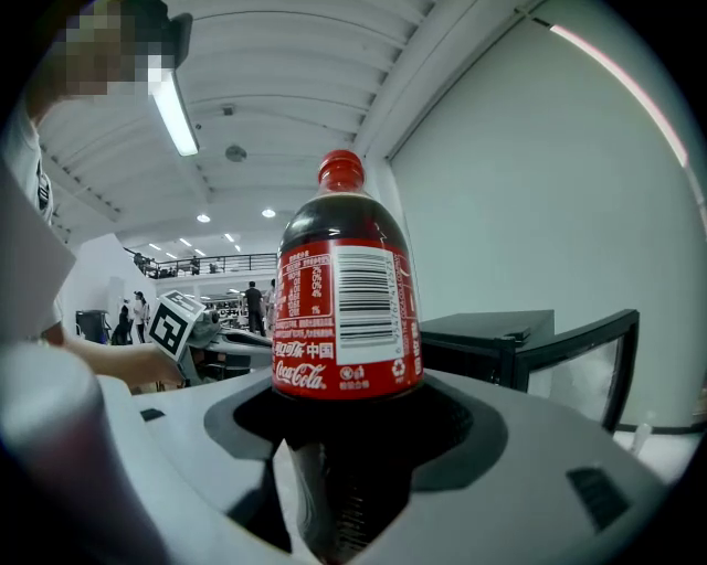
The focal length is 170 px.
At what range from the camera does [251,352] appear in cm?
20.8

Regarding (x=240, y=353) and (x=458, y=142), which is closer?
(x=240, y=353)

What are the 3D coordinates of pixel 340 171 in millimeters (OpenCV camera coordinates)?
(-9, -79, 105)

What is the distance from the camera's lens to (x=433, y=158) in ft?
3.30

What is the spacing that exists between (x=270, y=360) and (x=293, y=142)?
2066mm

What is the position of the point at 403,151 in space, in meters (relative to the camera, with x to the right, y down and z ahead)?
(0.469, -1.232, 1.290)

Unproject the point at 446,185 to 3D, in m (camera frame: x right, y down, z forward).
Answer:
(0.634, -0.662, 0.954)

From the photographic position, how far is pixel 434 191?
3.489 feet

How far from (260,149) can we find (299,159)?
0.47 metres

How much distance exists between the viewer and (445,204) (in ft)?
3.27

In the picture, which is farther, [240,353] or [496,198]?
[496,198]

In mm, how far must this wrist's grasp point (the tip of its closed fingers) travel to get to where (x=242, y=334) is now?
237

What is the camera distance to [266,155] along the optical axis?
4.852 ft

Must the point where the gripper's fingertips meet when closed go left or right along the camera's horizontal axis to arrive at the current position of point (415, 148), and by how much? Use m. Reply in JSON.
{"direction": "right", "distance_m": 0.538}

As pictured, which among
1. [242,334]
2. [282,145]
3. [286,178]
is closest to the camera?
[242,334]

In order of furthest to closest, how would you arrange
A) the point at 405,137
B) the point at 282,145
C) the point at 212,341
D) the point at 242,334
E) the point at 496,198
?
the point at 282,145
the point at 405,137
the point at 496,198
the point at 242,334
the point at 212,341

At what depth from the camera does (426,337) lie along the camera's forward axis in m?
0.41

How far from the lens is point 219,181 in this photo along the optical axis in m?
1.64

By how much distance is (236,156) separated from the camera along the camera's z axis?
1.07 metres

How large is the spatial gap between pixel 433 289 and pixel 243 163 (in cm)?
241.7

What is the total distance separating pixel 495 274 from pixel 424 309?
64.2 centimetres

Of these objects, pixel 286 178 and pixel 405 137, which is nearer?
pixel 405 137

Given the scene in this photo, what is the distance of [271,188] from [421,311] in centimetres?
250.0

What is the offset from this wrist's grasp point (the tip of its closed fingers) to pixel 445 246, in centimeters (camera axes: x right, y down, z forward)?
(64.2, -30.4, 94.4)

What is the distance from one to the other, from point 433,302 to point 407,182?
1074 mm

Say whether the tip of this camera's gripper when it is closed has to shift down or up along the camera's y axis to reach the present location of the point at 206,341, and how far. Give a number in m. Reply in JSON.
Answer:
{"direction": "down", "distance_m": 0.031}

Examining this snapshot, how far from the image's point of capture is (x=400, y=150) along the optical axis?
4.364ft
